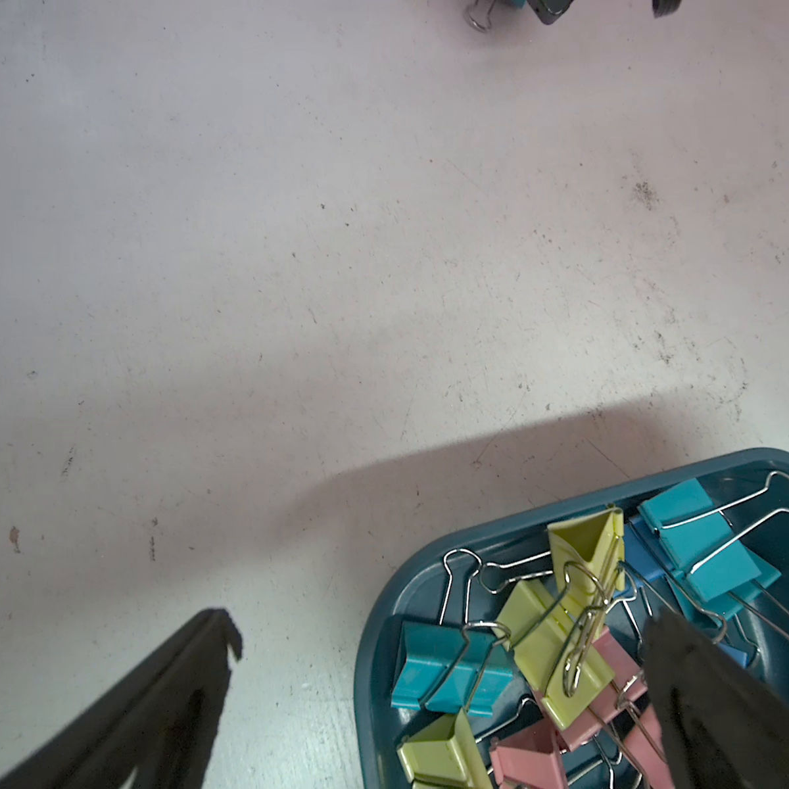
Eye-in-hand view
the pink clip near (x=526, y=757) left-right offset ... Right 4.3 centimeters
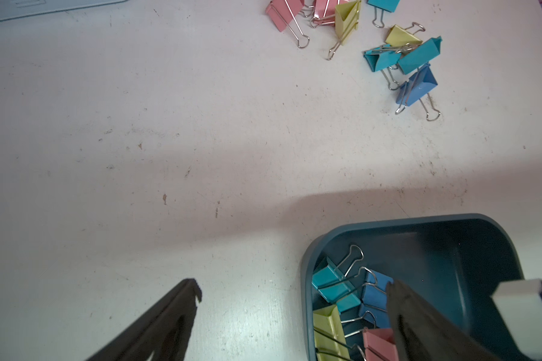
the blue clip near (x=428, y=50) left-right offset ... Right 19.7 centimeters
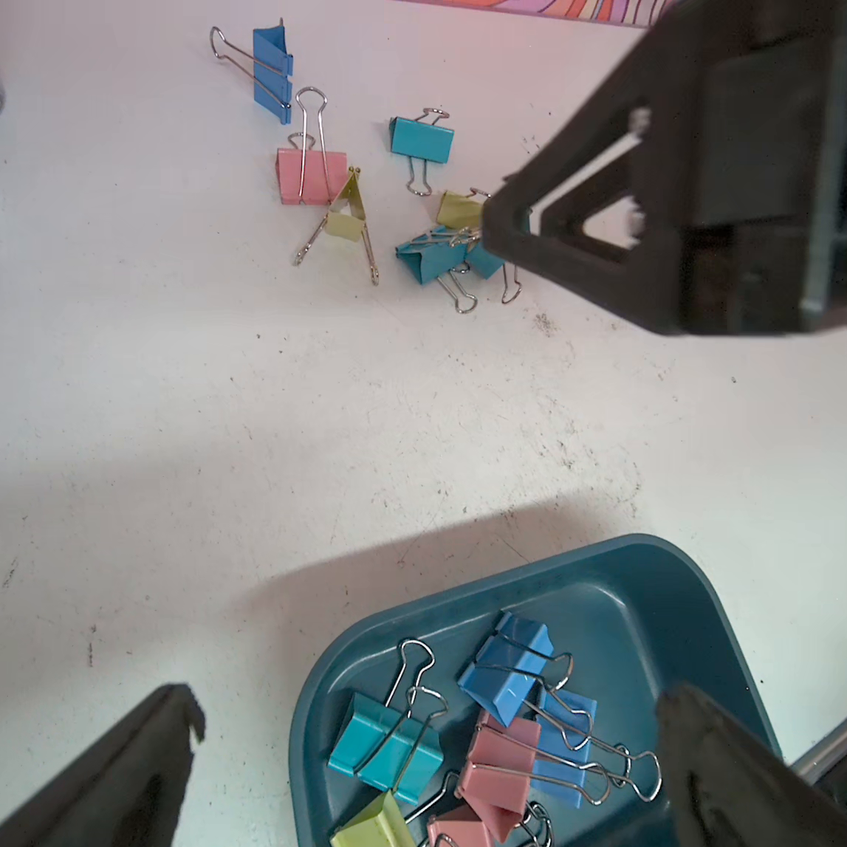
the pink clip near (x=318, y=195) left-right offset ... Left 7.8 centimeters
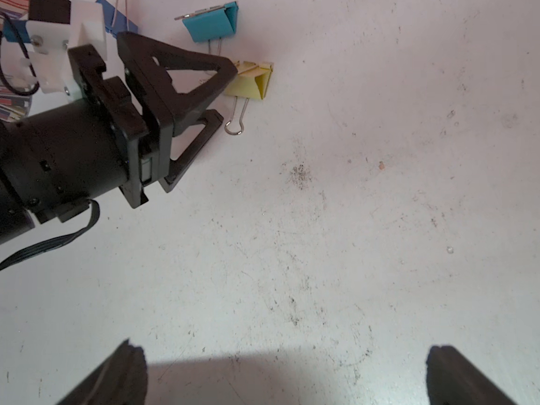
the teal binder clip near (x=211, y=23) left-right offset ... Left 8.5 centimeters
